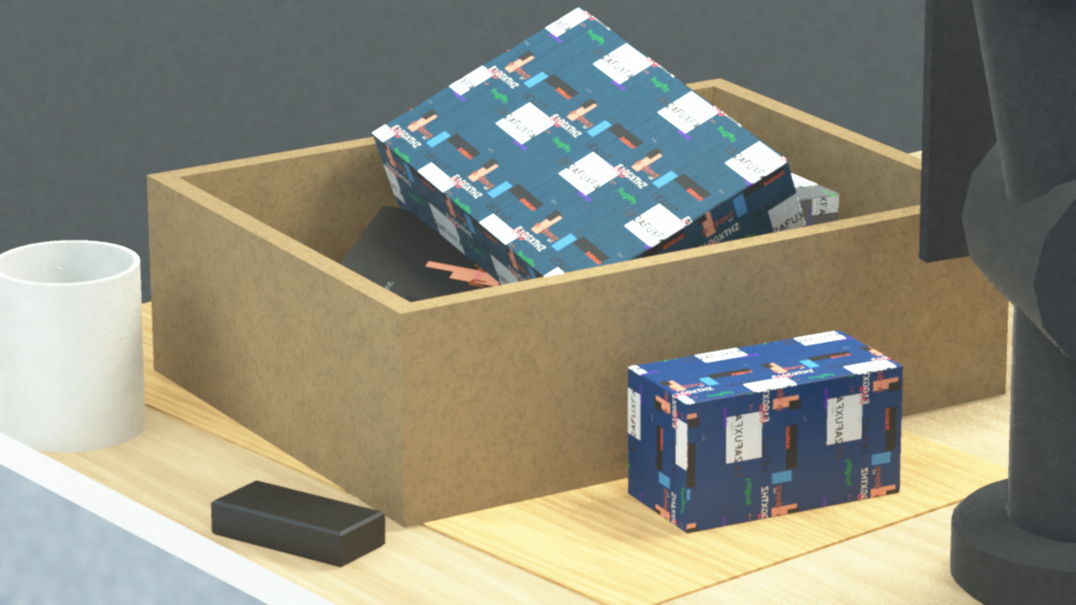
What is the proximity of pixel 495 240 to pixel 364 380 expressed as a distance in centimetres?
16.0

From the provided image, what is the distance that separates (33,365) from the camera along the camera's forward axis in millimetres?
2323

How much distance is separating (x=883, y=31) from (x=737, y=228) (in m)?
4.56

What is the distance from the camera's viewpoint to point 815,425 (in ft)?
7.30

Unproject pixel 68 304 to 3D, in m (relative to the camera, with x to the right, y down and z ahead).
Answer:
(-0.260, 0.001, 2.309)

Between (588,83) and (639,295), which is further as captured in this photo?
(588,83)

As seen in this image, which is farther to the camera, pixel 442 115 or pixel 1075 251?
pixel 442 115

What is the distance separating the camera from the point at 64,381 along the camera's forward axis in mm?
2323

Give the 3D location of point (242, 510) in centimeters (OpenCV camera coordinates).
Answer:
(-15.6, 11.0, 219.8)

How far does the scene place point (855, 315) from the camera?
234.2 cm

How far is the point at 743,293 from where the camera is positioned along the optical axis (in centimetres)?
229.6

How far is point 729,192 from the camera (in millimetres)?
2323

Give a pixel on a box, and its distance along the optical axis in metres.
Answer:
[764, 430], 2.212 metres

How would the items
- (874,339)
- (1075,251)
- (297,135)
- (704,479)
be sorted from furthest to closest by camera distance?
(297,135), (874,339), (704,479), (1075,251)

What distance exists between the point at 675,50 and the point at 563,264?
4450mm

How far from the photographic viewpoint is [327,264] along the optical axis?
7.424ft

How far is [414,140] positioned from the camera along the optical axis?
2435mm

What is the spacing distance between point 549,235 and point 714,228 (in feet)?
0.30
